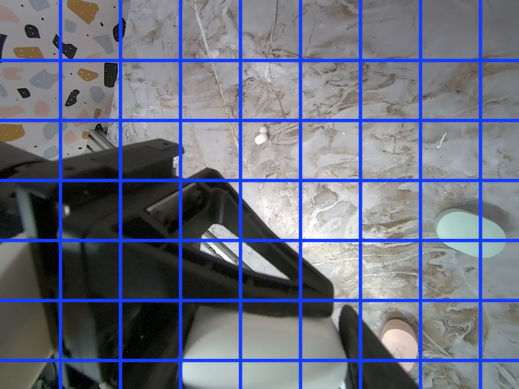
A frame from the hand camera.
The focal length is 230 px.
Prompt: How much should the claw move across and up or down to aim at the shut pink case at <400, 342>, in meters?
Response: Right: 0.171m / down: 0.207m

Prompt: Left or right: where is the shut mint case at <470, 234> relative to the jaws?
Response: Right

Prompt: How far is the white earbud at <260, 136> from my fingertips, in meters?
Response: Around 0.301m

